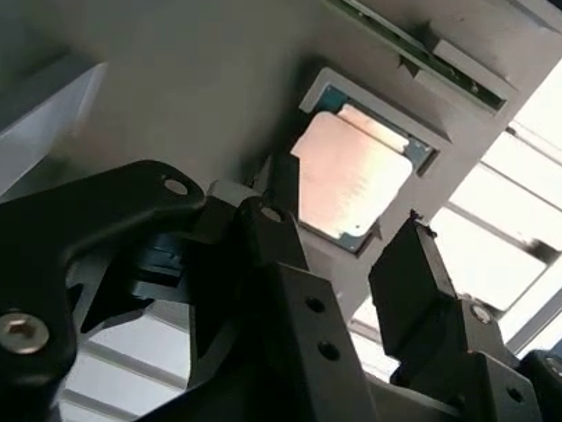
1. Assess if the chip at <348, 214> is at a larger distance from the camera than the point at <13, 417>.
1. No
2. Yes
2
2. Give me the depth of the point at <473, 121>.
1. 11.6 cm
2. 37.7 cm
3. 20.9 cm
3
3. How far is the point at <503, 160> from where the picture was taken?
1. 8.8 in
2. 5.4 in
1
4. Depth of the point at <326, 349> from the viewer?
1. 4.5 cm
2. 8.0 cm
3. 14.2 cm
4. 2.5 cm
2
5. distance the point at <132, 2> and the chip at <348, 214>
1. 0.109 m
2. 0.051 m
1
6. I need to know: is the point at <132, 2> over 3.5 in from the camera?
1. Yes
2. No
1
